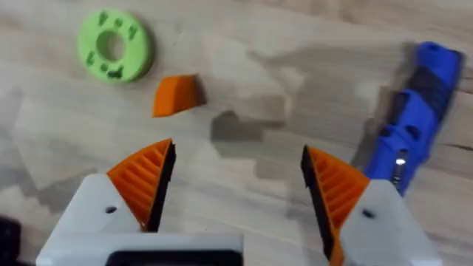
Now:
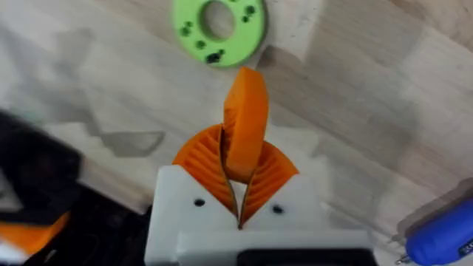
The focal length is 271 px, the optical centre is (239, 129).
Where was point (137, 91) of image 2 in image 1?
[64, 133]
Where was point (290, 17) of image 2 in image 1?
[169, 29]
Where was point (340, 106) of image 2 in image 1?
[236, 90]
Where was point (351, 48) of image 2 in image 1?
[223, 39]
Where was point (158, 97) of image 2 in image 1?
[83, 133]
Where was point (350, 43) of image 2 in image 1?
[221, 35]
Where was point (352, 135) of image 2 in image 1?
[257, 113]
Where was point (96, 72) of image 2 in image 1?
[26, 126]
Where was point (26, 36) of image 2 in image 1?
out of view
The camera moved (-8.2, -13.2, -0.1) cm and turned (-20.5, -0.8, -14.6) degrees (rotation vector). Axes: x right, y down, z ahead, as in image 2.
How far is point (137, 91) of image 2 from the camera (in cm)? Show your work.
Same point in image 1: (64, 133)
Lens distortion: small
Without the rotation = (64, 133) rotated by (20.5, 0.8, 14.6) degrees = (71, -16)
Parallax in y = -16 - 91 = -107 px
Pixels from centre = -16 - 129 = -145 px
Depth = (focal length × move down - pixels from centre × move ahead) / parallax = (271 × (-13.2) - (-145) × (-0.1)) / (-107) = (-3577.2 - 14.5) / (-107) = -3591.7 / (-107) = 33.6 cm
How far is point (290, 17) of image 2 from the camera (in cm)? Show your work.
Same point in image 1: (169, 29)
Lens distortion: small
Without the rotation = (169, 29) rotated by (20.5, 0.8, 14.6) degrees = (205, -123)
Parallax in y = -123 - 17 = -140 px
Pixels from centre = -123 - 129 = -252 px
Depth = (focal length × move down - pixels from centre × move ahead) / parallax = (271 × (-13.2) - (-252) × (-0.1)) / (-140) = (-3577.2 - 25.2) / (-140) = -3602.4 / (-140) = 25.7 cm
